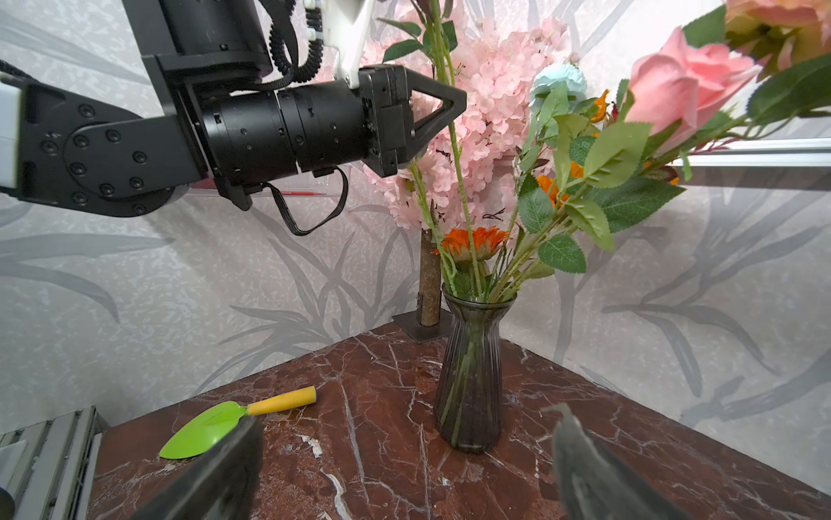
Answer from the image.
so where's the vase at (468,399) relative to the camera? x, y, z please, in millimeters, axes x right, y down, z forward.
[86, 177, 401]
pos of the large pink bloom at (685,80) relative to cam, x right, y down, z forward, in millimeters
[146, -88, 152]
